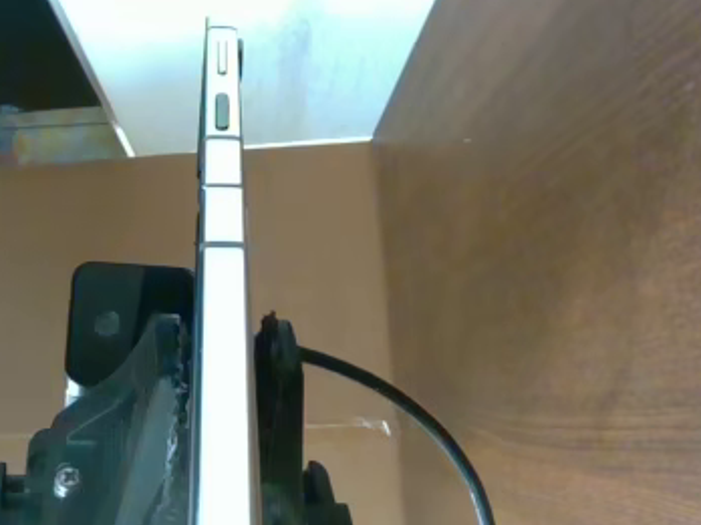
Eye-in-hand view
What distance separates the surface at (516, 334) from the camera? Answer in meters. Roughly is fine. 0.51 m.
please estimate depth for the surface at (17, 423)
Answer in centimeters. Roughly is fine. 84 cm.
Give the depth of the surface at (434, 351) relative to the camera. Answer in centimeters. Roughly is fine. 73 cm.
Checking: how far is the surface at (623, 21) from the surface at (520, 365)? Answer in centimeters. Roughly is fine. 24 cm.
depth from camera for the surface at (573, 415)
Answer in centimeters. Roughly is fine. 43 cm.
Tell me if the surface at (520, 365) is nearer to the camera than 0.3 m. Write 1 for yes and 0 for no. 0
